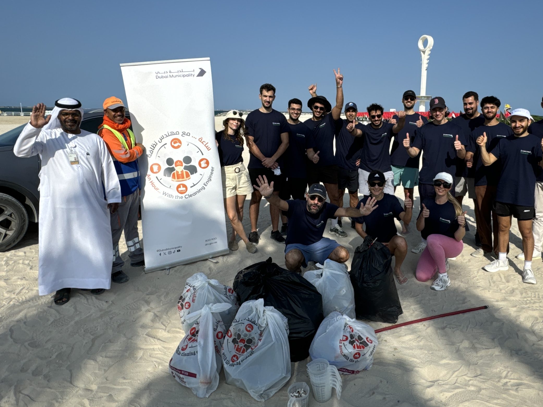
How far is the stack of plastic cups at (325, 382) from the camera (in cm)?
255.3
